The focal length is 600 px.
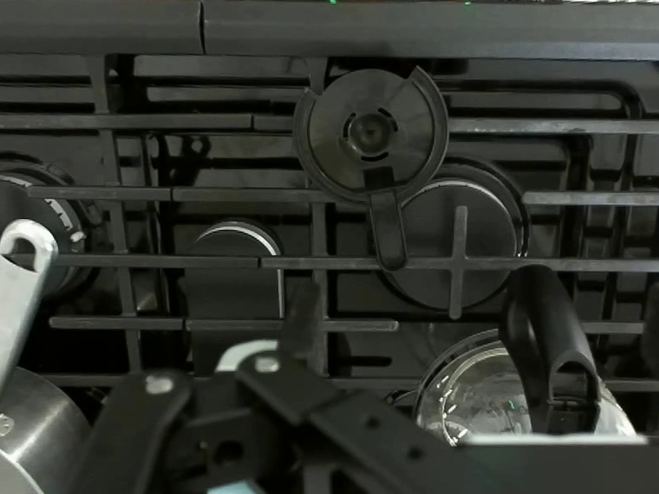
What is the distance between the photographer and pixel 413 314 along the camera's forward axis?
1.584ft

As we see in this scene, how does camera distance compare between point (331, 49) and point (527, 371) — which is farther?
point (331, 49)

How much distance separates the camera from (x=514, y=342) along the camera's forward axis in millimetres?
382

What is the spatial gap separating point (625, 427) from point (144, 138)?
1.255 ft

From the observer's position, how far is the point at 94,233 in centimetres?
49.0

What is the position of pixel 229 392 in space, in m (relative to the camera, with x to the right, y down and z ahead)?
(-0.019, 0.028, 0.116)

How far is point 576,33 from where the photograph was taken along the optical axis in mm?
384

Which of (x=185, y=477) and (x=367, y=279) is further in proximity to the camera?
(x=367, y=279)

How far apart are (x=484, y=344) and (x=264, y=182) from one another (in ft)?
0.656

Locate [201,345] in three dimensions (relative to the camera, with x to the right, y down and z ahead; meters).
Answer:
(-0.105, 0.082, 0.507)

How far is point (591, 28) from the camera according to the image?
0.383 metres

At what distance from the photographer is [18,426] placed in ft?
1.385

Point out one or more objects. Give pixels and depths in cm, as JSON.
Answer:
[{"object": "kettle", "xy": [476, 396], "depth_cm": 39.3}, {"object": "black lid", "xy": [370, 135], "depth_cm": 39.7}]

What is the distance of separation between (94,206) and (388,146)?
0.798ft

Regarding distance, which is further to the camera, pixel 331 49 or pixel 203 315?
pixel 203 315

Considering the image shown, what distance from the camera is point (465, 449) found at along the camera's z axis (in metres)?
0.095

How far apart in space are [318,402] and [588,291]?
0.425m

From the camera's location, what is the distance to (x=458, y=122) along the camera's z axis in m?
0.405
